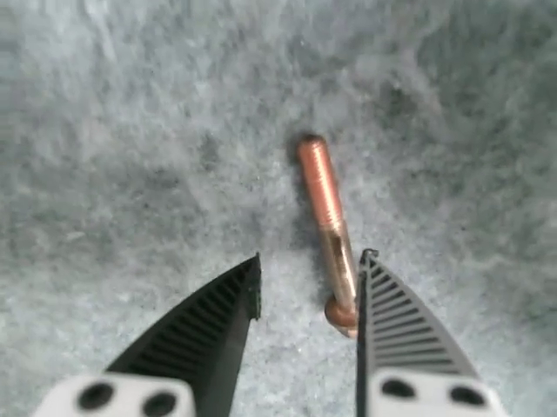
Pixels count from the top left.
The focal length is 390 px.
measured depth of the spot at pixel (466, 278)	147 mm
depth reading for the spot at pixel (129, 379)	75 mm
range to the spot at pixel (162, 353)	88 mm
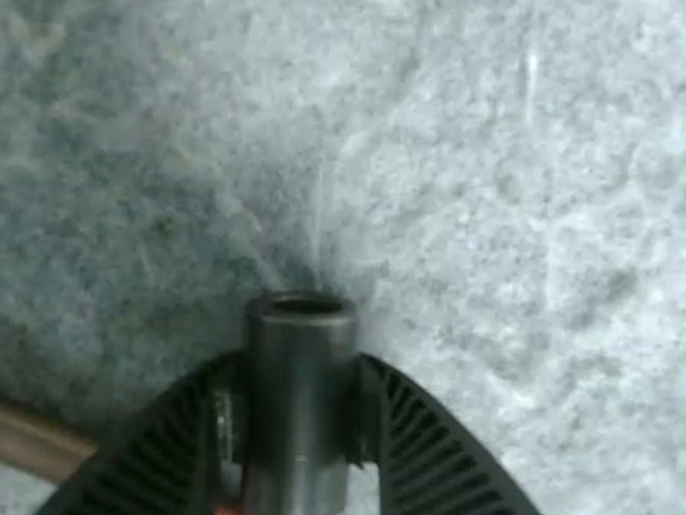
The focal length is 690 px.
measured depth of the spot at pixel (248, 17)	121 mm
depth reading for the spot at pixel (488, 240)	124 mm
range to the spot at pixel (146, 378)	121 mm
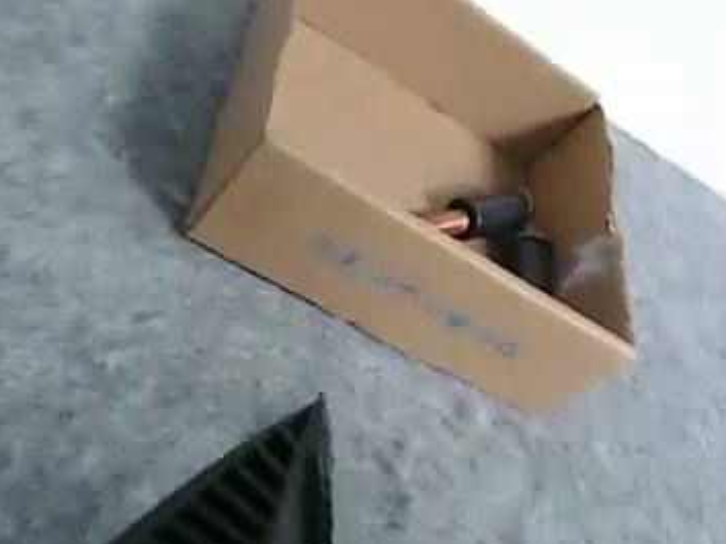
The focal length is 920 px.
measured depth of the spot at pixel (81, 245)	272 mm
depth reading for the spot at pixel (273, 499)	113 mm
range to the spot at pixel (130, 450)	244 mm
